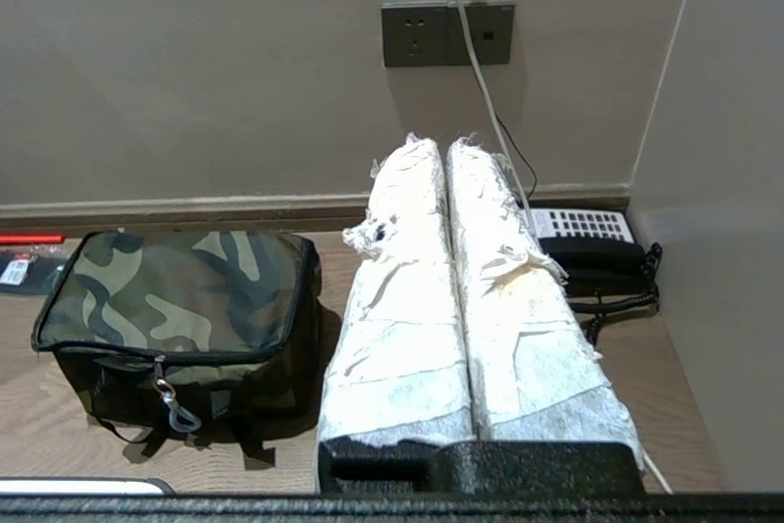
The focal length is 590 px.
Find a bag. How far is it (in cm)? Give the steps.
Location: (176, 328)
Endpoints: (176, 233), (176, 431)
Apparent span = 431 - 233 = 198 px
True span ~ 25.6 cm
Depth = focal length * true span / apparent span = 590 * 25.6 / 198 = 76.3 cm
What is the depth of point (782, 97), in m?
0.584
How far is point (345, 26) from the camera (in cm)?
80.3
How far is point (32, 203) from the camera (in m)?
1.023
